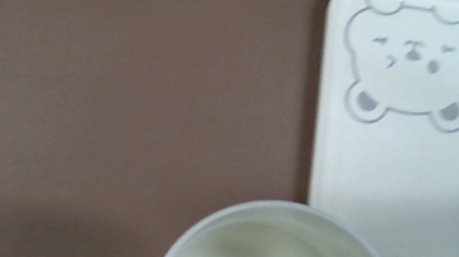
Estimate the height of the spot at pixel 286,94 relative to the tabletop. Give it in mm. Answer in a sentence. Its height is 0mm.
